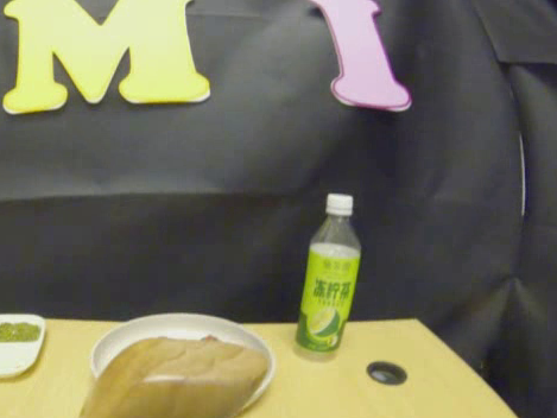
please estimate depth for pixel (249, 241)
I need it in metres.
0.642 metres
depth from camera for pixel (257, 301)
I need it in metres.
0.662 metres
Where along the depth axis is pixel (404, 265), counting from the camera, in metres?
0.757 metres
